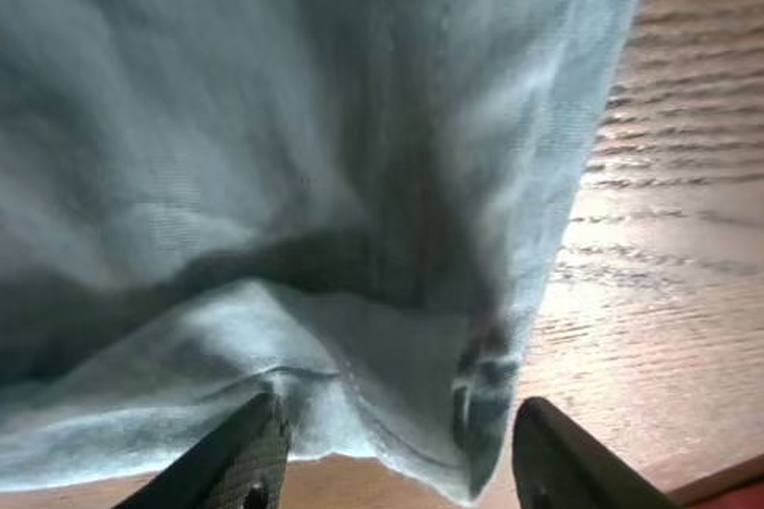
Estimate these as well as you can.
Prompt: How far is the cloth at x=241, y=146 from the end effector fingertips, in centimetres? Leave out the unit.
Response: 5.7

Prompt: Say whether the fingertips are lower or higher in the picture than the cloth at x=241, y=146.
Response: lower

